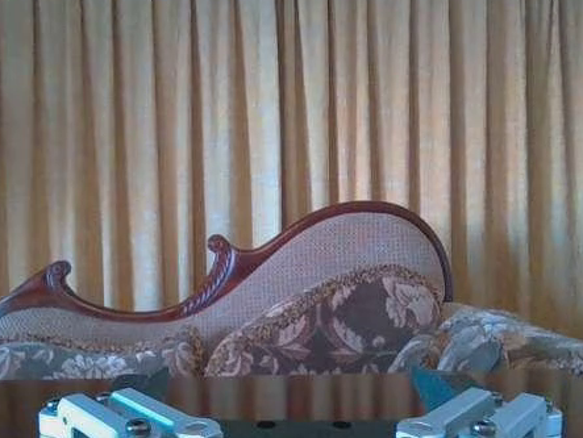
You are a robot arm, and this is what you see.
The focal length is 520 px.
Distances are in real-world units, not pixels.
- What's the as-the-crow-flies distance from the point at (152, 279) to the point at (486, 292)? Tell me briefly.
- About 1.53 m apart.
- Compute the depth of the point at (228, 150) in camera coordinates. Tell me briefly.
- Estimated at 2.33 m.
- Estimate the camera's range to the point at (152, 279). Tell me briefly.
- That's 2.28 m.
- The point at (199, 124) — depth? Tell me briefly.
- 2.33 m from the camera.
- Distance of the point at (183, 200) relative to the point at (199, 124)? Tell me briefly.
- Best guess: 0.35 m.
